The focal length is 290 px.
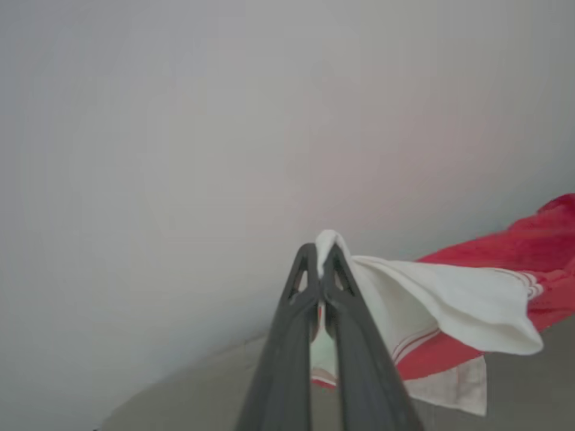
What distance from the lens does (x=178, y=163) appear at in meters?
0.31

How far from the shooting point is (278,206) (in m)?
0.36

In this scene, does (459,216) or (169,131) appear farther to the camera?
(459,216)

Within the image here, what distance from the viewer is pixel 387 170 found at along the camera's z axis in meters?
0.35

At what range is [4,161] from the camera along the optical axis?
291 mm

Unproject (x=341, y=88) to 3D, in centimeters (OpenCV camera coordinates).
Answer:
(5.3, -12.5, 28.1)

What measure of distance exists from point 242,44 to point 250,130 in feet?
0.25

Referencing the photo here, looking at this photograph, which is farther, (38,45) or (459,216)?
(459,216)

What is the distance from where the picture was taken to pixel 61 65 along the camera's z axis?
247 millimetres

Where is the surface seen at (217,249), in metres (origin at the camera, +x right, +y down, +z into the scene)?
(-0.089, 0.044, 0.390)

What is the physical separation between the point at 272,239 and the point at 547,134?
1.276 ft

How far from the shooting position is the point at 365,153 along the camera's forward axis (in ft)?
1.08

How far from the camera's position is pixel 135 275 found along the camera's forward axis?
0.41m

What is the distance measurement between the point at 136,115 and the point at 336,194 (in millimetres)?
221

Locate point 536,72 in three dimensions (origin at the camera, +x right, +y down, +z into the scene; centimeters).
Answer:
(27.9, -16.1, 28.8)

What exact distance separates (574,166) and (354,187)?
1.135ft

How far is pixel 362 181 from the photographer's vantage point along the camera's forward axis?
35.0cm

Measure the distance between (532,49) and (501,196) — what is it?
202mm

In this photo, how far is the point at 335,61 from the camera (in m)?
0.27

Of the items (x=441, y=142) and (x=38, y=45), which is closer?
(x=38, y=45)

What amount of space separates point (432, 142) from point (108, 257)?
41.6 centimetres
